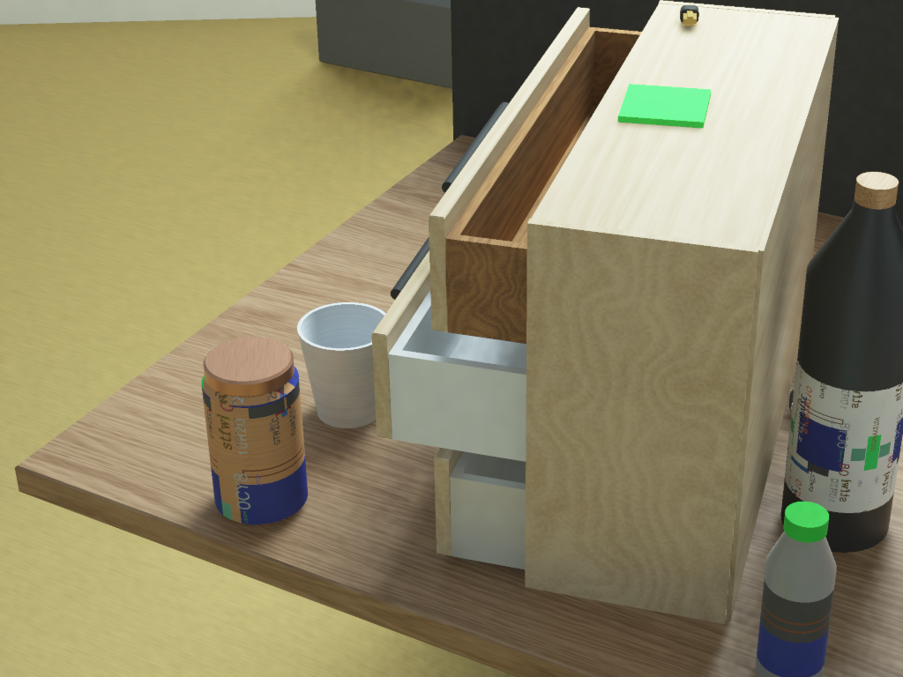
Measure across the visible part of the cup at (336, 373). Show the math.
Real span: about 11.3 cm
Opposite edges: (331, 425), (343, 302)
Apparent span = sqrt((343 - 331)^2 + (425 - 302)^2) = 124 px
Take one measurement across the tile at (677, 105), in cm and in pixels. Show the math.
Real span: about 6.6 cm
Opposite edges: (622, 102), (707, 108)
Apparent span = sqrt((707 - 622)^2 + (108 - 102)^2) = 85 px
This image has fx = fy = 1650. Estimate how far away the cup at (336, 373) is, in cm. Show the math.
Distance from the camera = focal length * real span / apparent span = 1650 * 11.3 / 124 = 150.4 cm
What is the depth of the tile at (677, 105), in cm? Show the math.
Distance from the camera = focal length * real span / apparent span = 1650 * 6.6 / 85 = 128.1 cm
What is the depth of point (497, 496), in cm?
128.5
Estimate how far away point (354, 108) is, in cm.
378.9
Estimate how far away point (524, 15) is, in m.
1.930
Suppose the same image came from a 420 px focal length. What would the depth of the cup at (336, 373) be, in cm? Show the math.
Distance from the camera = focal length * real span / apparent span = 420 * 11.3 / 124 = 38.3 cm
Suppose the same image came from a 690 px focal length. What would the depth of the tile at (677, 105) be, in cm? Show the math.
Distance from the camera = focal length * real span / apparent span = 690 * 6.6 / 85 = 53.6 cm
